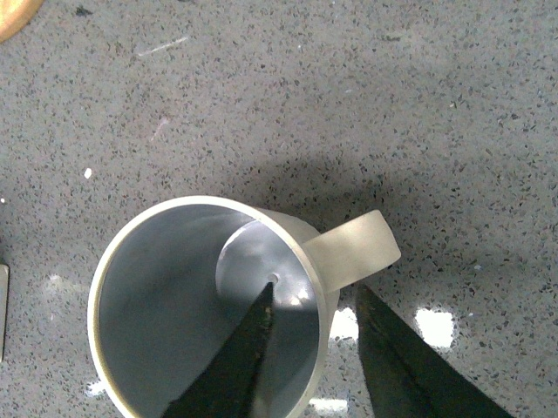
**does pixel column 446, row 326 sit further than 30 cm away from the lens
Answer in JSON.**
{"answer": false}

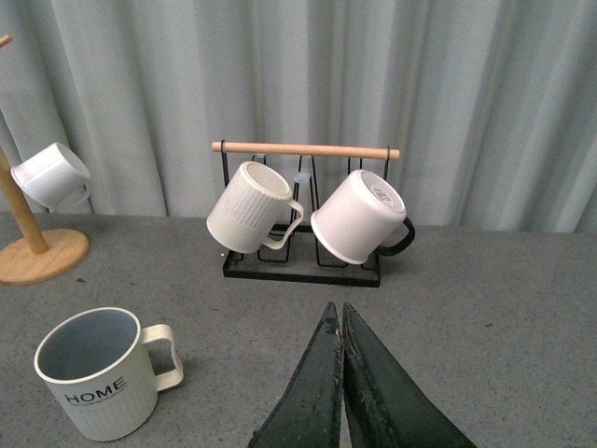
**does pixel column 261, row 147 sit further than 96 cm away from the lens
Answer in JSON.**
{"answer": false}

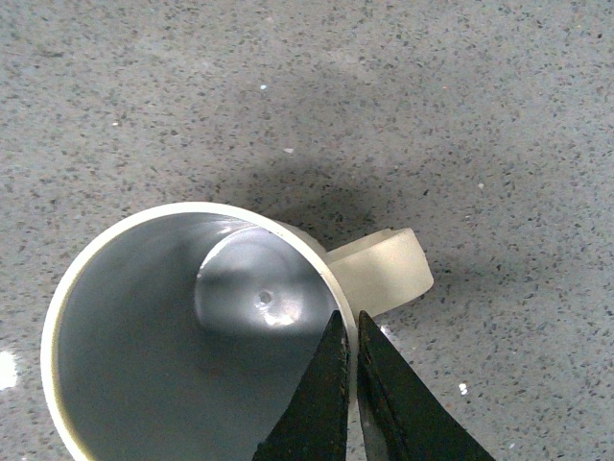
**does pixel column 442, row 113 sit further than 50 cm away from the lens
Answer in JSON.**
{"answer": false}

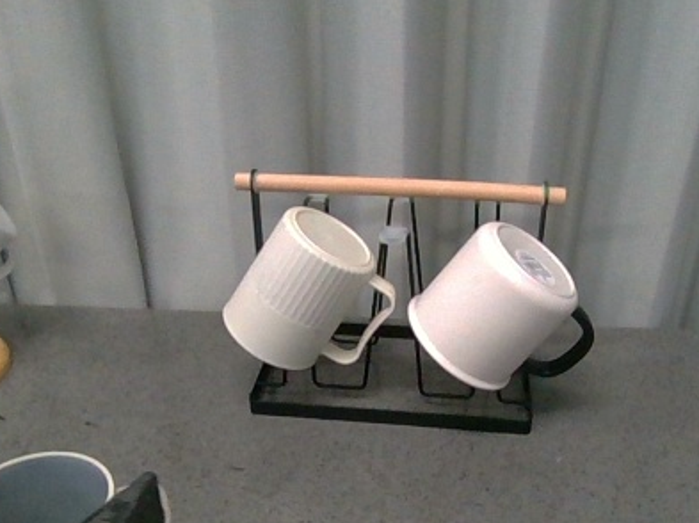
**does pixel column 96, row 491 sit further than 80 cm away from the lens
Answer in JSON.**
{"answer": false}

